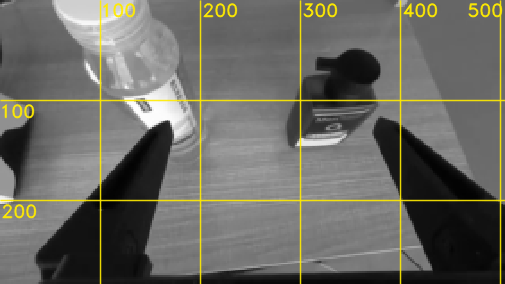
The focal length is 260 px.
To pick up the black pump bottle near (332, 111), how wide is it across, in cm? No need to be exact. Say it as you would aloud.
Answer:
seven centimetres
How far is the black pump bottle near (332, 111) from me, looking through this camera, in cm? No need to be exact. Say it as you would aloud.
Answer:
twenty-four centimetres
